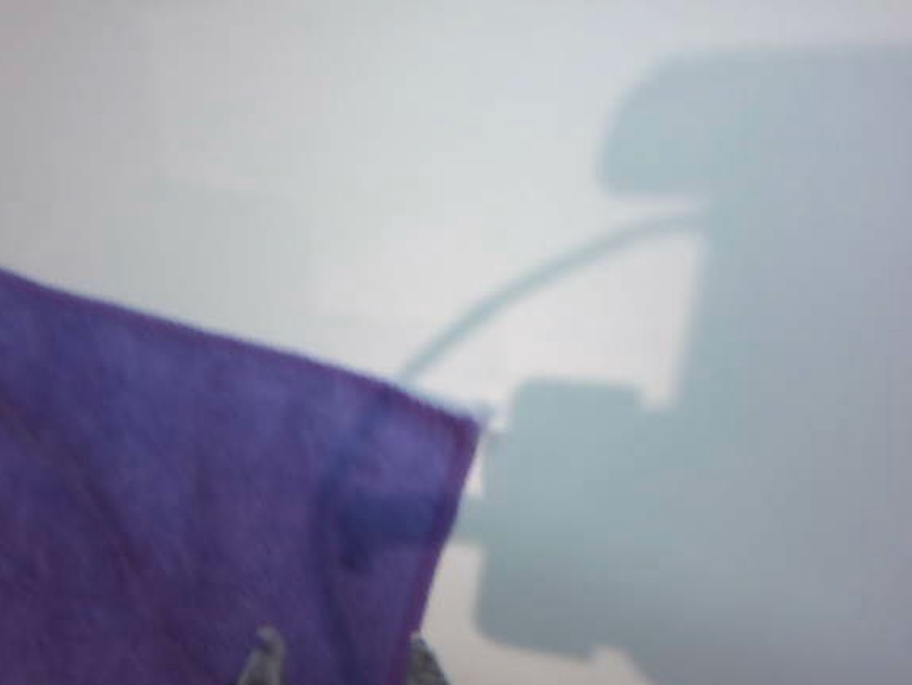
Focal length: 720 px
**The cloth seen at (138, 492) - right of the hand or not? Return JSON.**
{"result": false}

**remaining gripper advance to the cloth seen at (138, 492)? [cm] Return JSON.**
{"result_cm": 8.3}

